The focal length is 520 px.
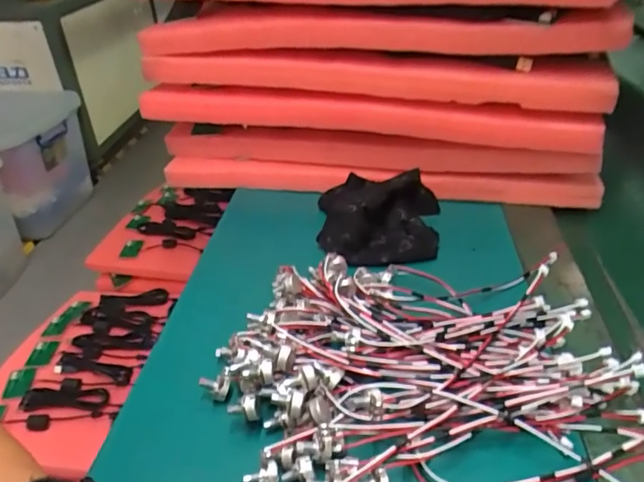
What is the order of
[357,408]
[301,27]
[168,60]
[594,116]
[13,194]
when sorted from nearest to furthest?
[357,408], [594,116], [301,27], [168,60], [13,194]

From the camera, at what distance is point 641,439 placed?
313 millimetres

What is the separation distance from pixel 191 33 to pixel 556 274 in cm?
45.7

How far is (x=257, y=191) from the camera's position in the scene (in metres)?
0.61

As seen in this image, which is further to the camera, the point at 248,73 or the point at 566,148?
the point at 248,73

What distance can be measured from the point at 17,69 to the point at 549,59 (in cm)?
200.8

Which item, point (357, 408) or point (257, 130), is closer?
point (357, 408)

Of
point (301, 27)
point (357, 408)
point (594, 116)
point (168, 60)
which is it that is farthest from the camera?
point (168, 60)

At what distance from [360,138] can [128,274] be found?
2.696ft

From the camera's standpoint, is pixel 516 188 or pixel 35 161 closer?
pixel 516 188

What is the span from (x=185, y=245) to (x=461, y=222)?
0.82 metres

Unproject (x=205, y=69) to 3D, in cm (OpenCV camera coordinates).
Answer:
(-13.2, -19.3, 58.1)

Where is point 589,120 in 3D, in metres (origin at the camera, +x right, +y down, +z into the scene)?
(0.248, -0.112, 0.479)

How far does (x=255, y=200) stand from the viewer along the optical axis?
0.60 metres

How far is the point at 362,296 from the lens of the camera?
0.40m

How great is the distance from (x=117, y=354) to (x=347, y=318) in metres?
0.73

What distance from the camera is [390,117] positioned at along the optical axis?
1.754ft

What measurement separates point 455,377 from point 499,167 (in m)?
0.28

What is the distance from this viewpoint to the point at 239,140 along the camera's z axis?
60.9 centimetres

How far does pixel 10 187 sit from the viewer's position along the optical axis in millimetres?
1668

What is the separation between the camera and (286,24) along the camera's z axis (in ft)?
1.74

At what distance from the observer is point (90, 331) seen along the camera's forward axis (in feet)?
3.31

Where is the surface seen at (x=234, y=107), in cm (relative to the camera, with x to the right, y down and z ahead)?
(-9.9, -15.1, 58.3)
